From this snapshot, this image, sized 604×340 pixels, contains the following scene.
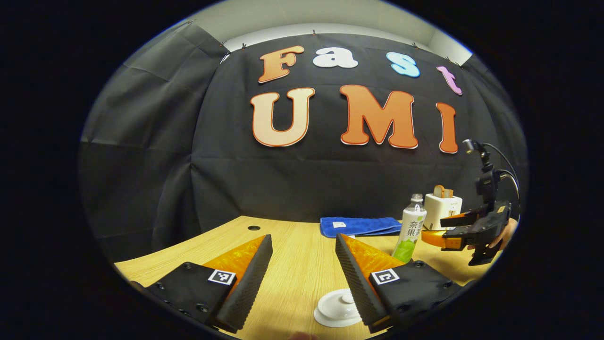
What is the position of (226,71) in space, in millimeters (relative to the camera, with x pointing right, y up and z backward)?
(-467, 716, -633)

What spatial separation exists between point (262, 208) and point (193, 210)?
39.6 cm

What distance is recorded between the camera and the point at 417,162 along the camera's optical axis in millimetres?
548

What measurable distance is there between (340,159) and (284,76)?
577mm

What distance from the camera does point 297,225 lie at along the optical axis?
0.653 metres

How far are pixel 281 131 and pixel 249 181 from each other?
0.311m

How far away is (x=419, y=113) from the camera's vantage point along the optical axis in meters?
0.514

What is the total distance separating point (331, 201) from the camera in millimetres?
649

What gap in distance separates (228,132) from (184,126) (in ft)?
0.808

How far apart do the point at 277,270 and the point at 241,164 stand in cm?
57.0

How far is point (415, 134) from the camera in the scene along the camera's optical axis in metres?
0.533

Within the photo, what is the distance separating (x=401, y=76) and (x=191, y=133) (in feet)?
3.805

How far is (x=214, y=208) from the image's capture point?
2.257 feet

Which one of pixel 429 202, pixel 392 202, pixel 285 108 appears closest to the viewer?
pixel 429 202

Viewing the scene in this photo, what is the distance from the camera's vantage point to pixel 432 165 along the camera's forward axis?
531 mm

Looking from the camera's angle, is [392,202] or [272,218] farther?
[272,218]

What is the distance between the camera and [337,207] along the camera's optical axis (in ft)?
2.121

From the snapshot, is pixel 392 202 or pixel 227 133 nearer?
pixel 392 202

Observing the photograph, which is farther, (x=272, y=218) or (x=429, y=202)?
(x=272, y=218)

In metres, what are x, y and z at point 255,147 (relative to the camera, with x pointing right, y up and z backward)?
(-0.229, 0.143, -0.692)

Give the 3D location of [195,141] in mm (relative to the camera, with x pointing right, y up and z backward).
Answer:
(-563, 192, -630)

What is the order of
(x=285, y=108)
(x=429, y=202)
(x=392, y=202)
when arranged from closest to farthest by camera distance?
(x=429, y=202) → (x=392, y=202) → (x=285, y=108)

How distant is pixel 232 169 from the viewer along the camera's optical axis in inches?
27.82
